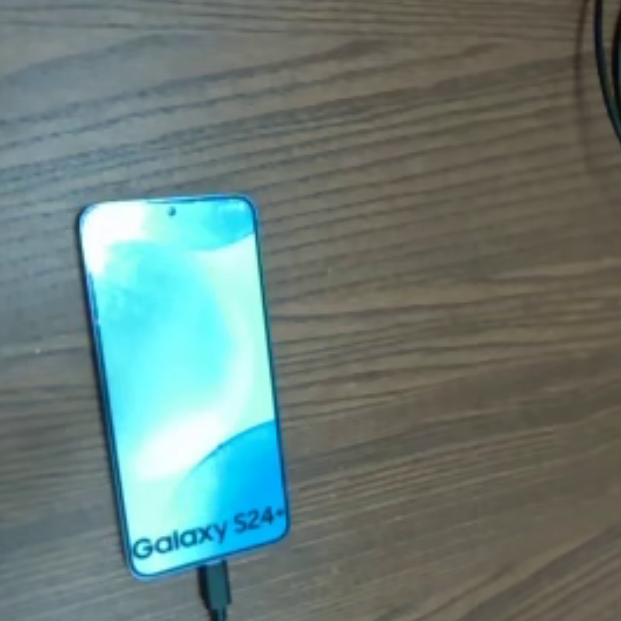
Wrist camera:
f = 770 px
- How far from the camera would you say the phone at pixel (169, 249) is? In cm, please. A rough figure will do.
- 32 cm
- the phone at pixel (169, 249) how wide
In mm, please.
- 72 mm
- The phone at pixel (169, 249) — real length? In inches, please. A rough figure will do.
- 6 in
